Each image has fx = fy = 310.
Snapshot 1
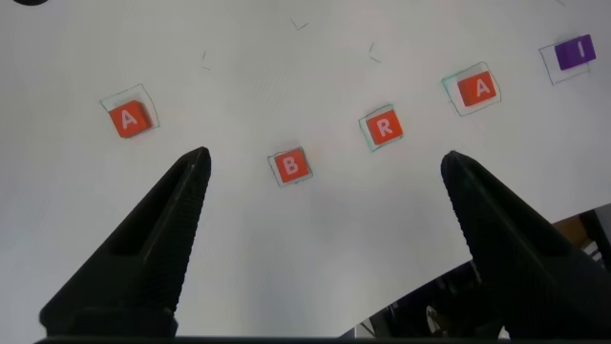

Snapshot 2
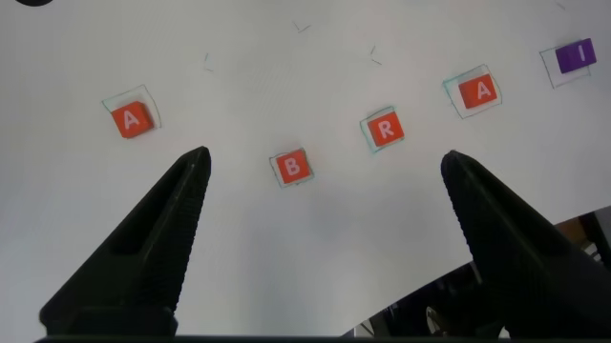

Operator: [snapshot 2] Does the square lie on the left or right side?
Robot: right
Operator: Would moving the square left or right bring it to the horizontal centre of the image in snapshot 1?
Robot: left
